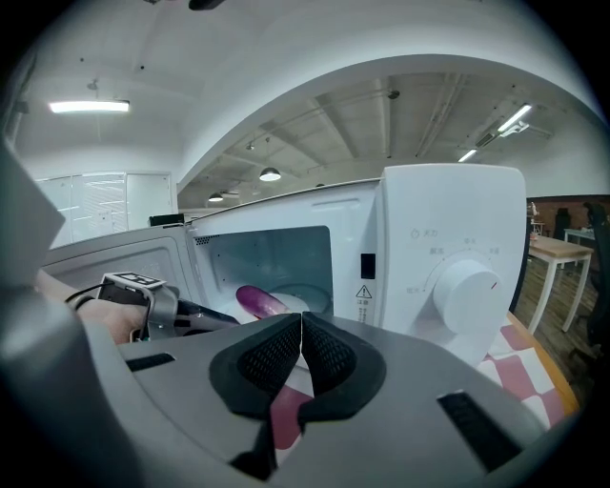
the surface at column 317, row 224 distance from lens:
13.0 cm
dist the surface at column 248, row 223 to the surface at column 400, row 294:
16.8 cm
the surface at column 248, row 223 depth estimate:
16.9 cm
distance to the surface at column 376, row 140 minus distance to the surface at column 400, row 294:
366.5 cm
